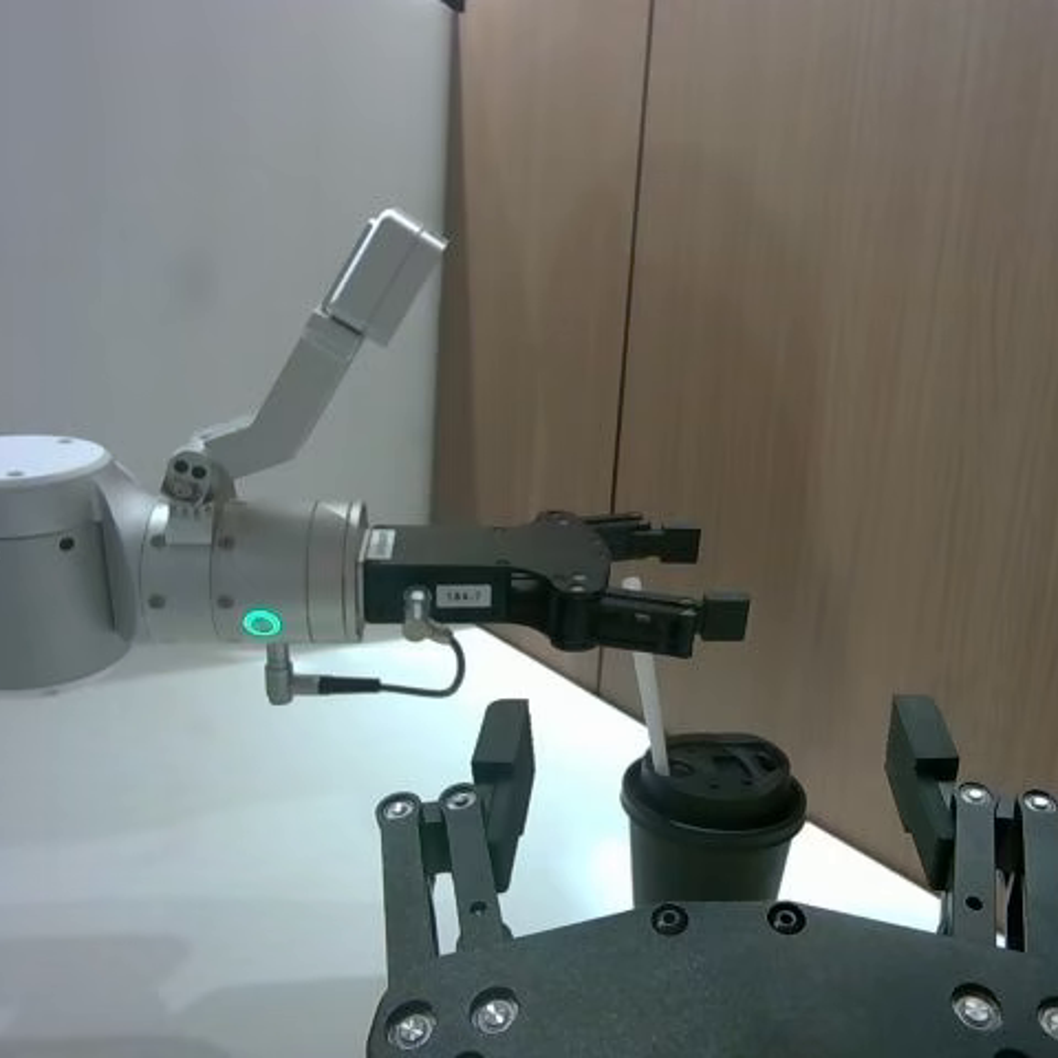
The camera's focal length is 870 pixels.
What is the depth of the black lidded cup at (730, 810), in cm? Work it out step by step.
Physical span ~ 8.4 cm
Opposite edges: (627, 816), (806, 807)
Span in pixels = sqrt((806 - 627)**2 + (816 - 807)**2) = 179 px
Distance from the camera = focal length * physical span / span in pixels = 870 * 8.4 / 179 = 40.8 cm
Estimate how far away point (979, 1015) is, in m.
0.104
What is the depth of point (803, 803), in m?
0.413
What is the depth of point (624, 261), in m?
0.718
